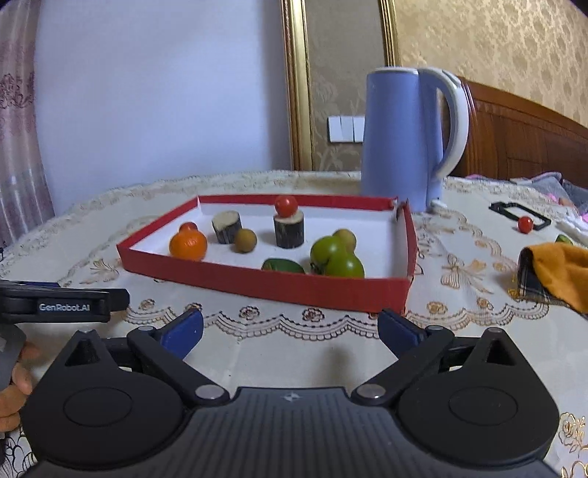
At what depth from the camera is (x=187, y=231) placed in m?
0.30

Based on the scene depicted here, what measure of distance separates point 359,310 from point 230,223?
0.602ft

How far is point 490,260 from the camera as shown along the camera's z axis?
25.8 centimetres

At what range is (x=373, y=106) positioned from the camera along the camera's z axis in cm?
38.6

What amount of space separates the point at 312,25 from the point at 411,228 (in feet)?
2.87

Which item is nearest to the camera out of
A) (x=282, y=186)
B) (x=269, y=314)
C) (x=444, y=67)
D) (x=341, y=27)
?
(x=269, y=314)

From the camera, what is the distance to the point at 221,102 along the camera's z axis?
2.989ft

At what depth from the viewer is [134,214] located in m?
0.50

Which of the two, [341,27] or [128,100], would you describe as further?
[128,100]

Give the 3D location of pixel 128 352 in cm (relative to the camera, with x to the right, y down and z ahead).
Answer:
(-5.7, 3.8, 7.9)

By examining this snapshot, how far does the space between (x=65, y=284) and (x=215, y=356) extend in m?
0.25

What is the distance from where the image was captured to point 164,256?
0.25 m

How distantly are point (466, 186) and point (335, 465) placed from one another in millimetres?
666

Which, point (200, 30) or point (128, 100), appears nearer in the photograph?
point (200, 30)

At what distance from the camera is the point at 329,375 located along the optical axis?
0.530 ft

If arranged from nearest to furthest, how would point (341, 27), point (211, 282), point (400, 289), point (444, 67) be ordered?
point (400, 289), point (211, 282), point (341, 27), point (444, 67)

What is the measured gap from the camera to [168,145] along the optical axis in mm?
966

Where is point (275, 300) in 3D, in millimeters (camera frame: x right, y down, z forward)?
(-12, 47, 233)

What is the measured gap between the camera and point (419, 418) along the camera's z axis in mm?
44

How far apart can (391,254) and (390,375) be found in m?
0.24

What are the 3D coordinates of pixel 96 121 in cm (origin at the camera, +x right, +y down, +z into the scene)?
(-83.8, -53.4, 87.9)

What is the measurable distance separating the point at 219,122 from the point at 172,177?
0.29 m

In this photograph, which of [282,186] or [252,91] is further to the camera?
[252,91]
